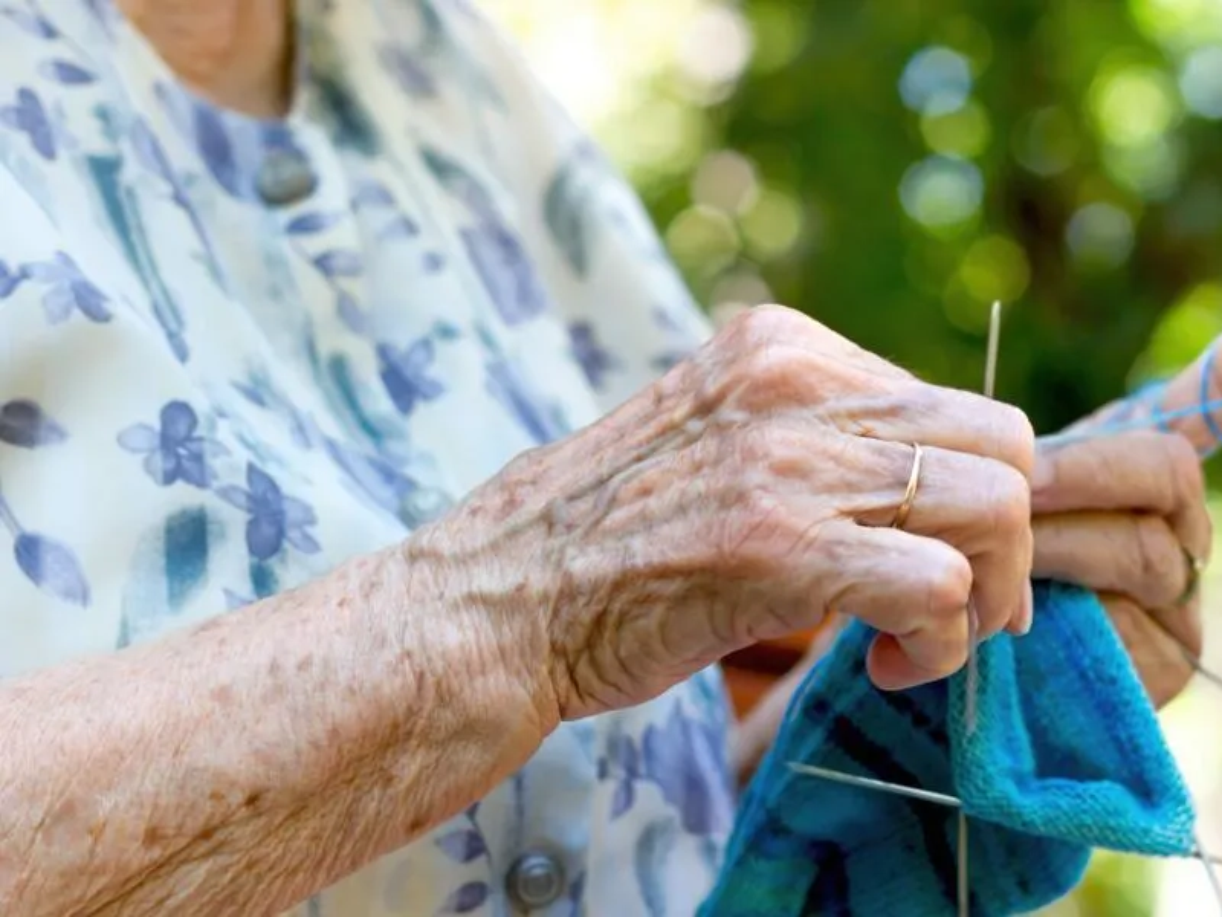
please estimate depth for point x=165, y=541
Reply in plain English. Maybe 482 mm.
Say whether the metal knitting needle @ x=970, y=667 is located less than 280 mm from the camera that shot this. (Y/N) N
Work out how far the blue knitted fabric is from the camera's viewpoint. Reply in plain English. It's about 500 mm away.
